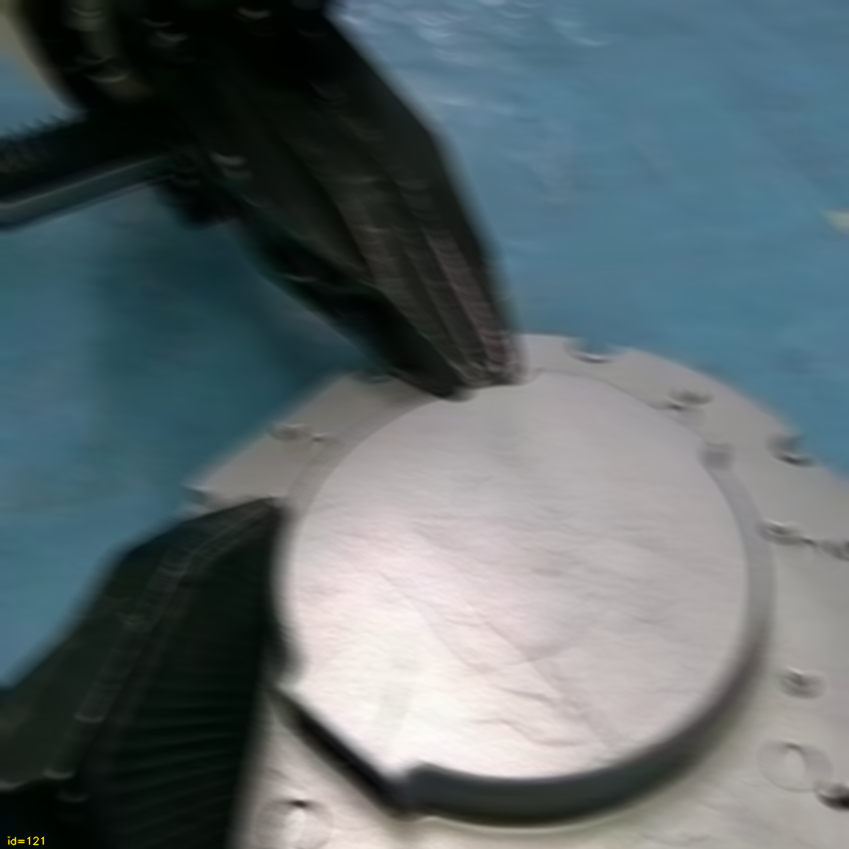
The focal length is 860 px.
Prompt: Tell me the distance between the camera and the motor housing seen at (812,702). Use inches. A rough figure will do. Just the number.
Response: 3

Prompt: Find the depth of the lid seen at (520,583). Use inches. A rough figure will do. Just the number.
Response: 4

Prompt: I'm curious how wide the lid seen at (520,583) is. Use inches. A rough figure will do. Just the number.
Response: 2

